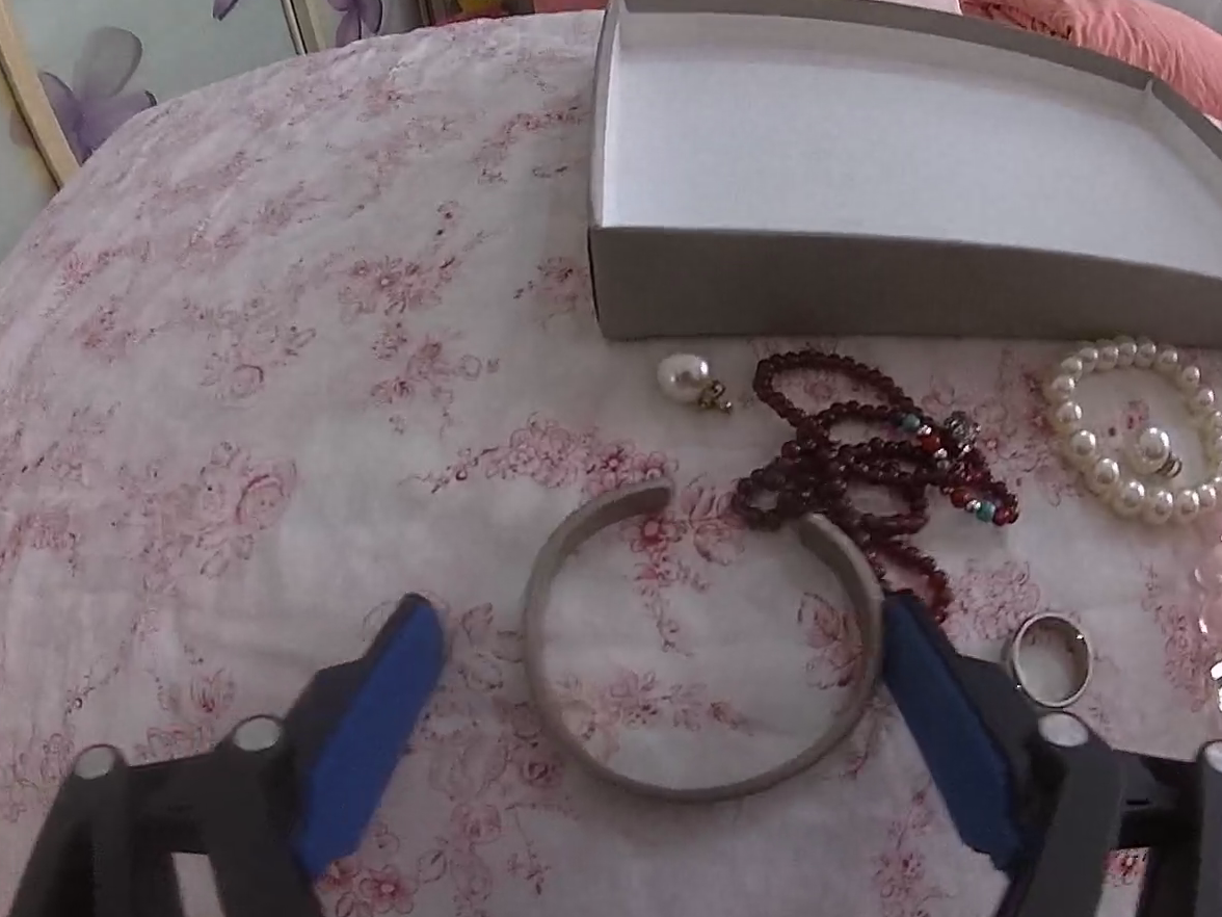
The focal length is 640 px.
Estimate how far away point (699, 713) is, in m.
0.11
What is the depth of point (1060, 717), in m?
0.07
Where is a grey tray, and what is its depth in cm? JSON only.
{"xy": [873, 302], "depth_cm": 14.8}
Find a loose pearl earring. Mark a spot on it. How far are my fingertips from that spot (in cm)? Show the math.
Where the fingertips would meet: at (660, 605), depth: about 13.1 cm
Loose pearl earring: at (691, 382), depth: about 14.5 cm
Forward = object depth - fingertip depth = 14.5 - 13.1 = 1.4 cm
Right of the fingertips: about 0.7 cm
Down from the fingertips: about -4.8 cm
Total distance = sqrt(forward^2 + right^2 + down^2) = sqrt(1.4^2 + 0.7^2 + (-4.8)^2) = 5.0 cm
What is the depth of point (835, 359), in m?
0.15
